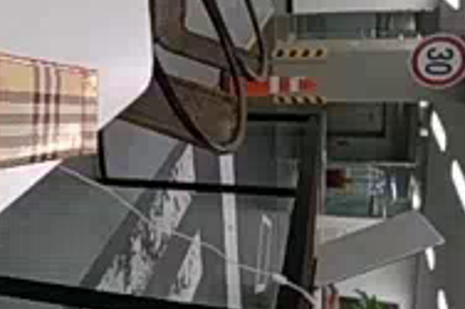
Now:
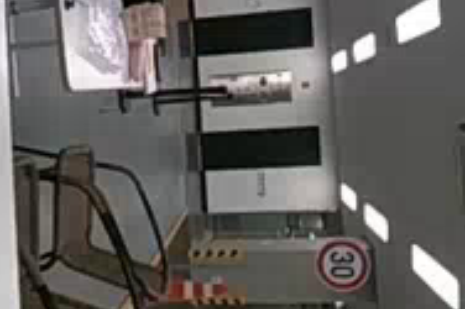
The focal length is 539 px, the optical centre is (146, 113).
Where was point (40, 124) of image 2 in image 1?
out of view
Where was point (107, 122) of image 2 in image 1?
out of view
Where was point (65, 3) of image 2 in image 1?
out of view
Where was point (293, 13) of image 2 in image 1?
out of view
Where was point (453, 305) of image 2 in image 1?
out of view
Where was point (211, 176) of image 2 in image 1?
out of view
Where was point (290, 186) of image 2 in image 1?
out of view
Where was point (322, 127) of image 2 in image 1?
out of view
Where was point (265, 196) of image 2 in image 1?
out of view
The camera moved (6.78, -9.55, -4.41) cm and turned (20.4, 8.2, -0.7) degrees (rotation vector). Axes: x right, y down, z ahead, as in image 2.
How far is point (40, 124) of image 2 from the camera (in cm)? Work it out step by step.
Same point in image 1: out of view, so can't triangulate
Depth by eye ≈ 304.2 cm
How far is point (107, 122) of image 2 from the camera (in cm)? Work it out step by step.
Same point in image 1: out of view, so can't triangulate
Depth by eye ≈ 441.9 cm
